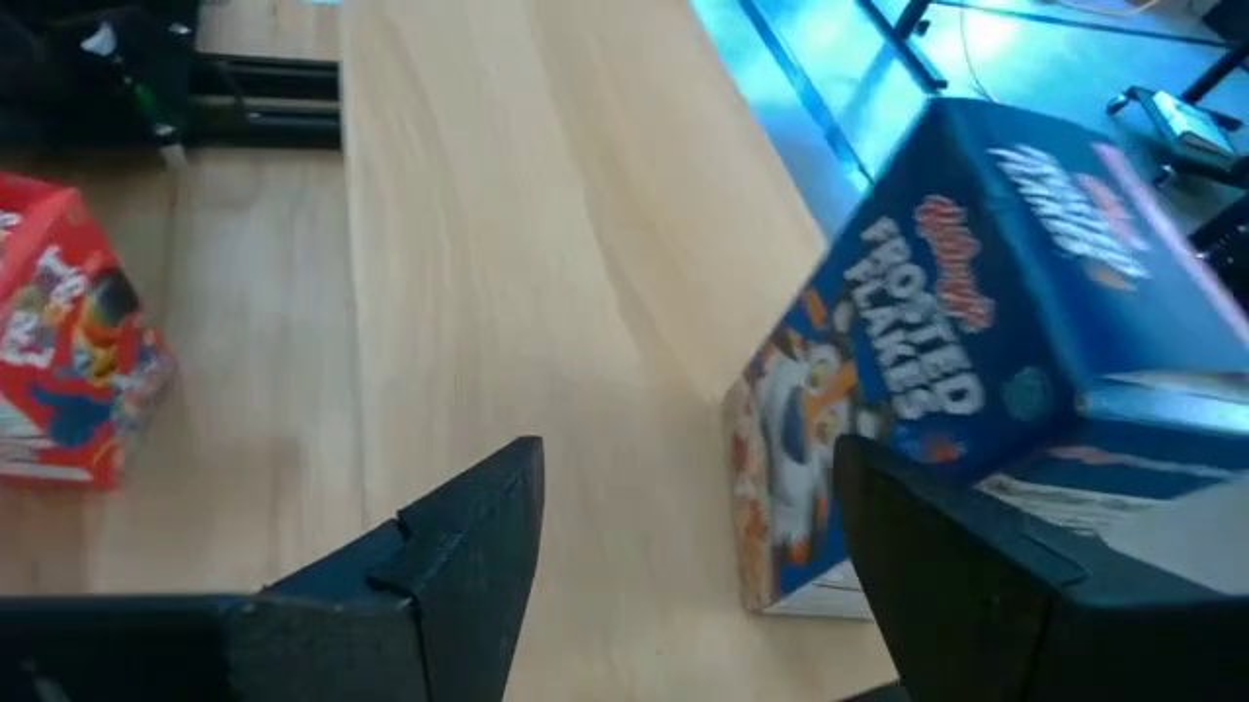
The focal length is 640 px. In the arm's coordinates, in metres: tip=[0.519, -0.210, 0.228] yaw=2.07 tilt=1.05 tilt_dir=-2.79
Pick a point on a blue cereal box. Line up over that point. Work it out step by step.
Blue cereal box: at (1007, 334)
Going straight down, the gripper lands at: (600, 600)
Gap right in the image ≈ 0.040 m
Gap up in the image ≈ 0.010 m
Image right, in the arm's axes = (cos(yaw), sin(yaw)) = (cos(2.07), sin(2.07)) = (-0.479, 0.878)
Image up, in the arm's axes = (-sin(yaw), cos(yaw)) = (-0.878, -0.479)
Move = gap right * image right + gap up * image up = 0.040 * (-0.479, 0.878) + 0.010 * (-0.878, -0.479) = (-0.028, 0.030) m
Target = tip + move = (0.519, -0.210) + (-0.028, 0.030) = (0.491, -0.180) m
Distance to move = sqrt((-0.028)^2 + 0.030^2) = 0.041 m
Lined up before moving (within 0.02 m)? 0.041 >= 0.02, so no
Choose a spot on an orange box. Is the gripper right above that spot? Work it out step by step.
Orange box: at (84, 357)
Going straight down, the gripper lands at: (600, 600)
Gap right in the image ≈ -0.198 m
Gap up in the image ≈ 0.098 m
Image right, in the arm's axes = (cos(yaw), sin(yaw)) = (cos(2.07), sin(2.07)) = (-0.479, 0.878)
Image up, in the arm's axes = (-sin(yaw), cos(yaw)) = (-0.878, -0.479)
Move = gap right * image right + gap up * image up = -0.198 * (-0.479, 0.878) + 0.098 * (-0.878, -0.479) = (0.009, -0.221) m
Target = tip + move = (0.519, -0.210) + (0.009, -0.221) = (0.528, -0.431) m
Distance to move = sqrt(0.009^2 + (-0.221)^2) = 0.221 m
Lined up (within 0.02 m)? 0.221 >= 0.02, so no
